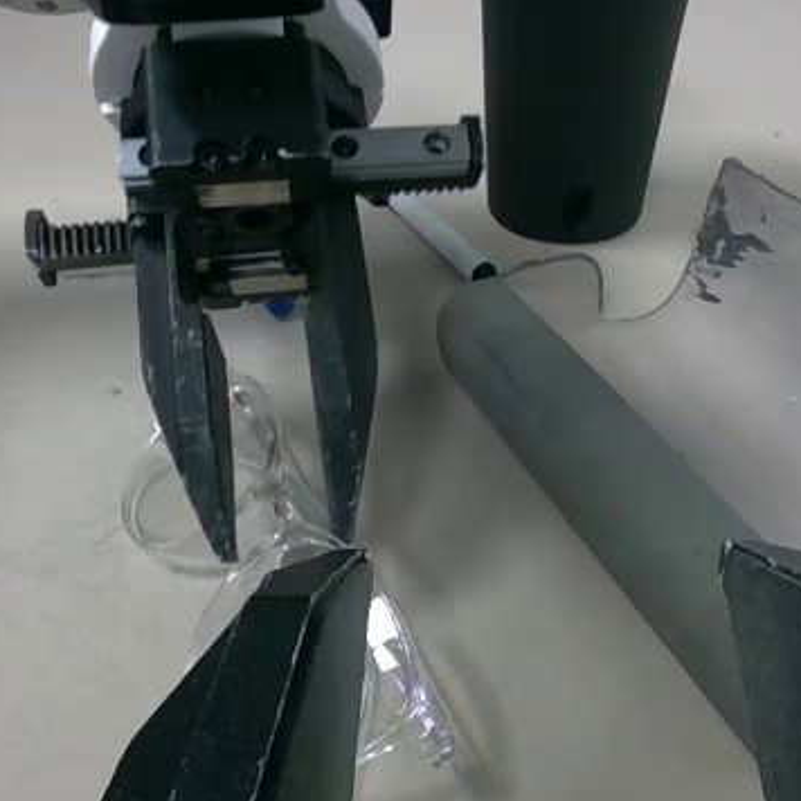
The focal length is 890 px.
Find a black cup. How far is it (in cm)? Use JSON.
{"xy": [581, 16], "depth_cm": 26.6}
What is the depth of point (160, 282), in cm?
19.1
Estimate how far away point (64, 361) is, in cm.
26.3
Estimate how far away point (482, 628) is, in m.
0.190
